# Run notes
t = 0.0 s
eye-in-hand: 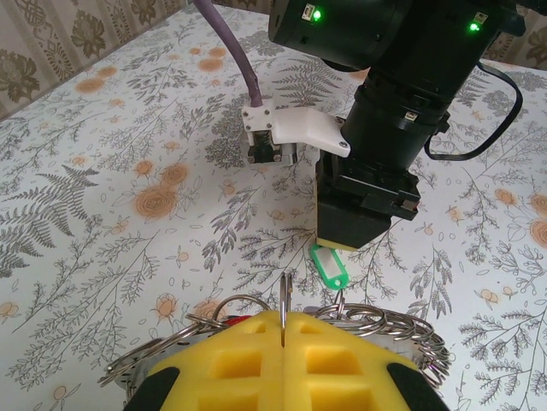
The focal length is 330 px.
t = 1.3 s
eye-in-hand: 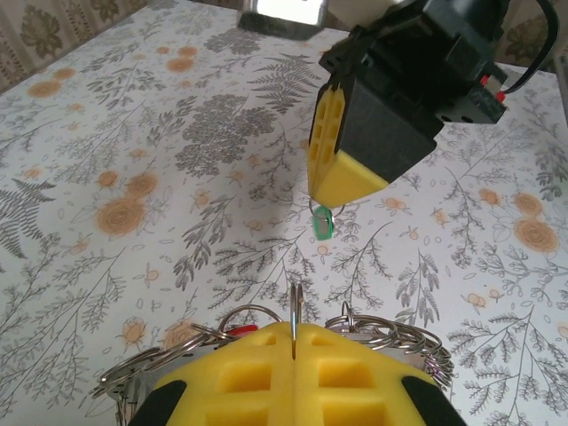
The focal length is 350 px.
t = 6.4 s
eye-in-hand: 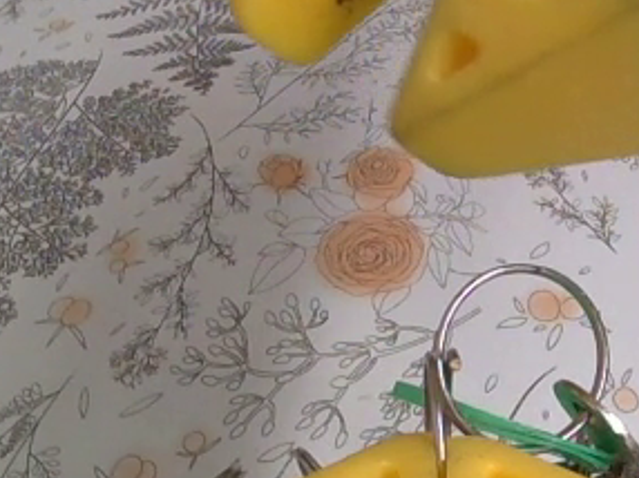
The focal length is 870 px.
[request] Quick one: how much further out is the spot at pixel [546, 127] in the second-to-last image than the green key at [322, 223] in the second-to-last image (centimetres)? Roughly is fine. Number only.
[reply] 22
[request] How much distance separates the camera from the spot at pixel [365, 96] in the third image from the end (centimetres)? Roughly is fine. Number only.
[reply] 21
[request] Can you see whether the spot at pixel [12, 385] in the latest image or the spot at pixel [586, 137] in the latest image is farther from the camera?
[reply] spot at pixel [12, 385] in the latest image
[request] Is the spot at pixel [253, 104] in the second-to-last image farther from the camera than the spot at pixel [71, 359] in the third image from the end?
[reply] yes
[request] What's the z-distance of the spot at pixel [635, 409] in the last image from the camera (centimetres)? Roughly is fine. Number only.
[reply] 26
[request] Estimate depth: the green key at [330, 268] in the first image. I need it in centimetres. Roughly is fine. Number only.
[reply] 30
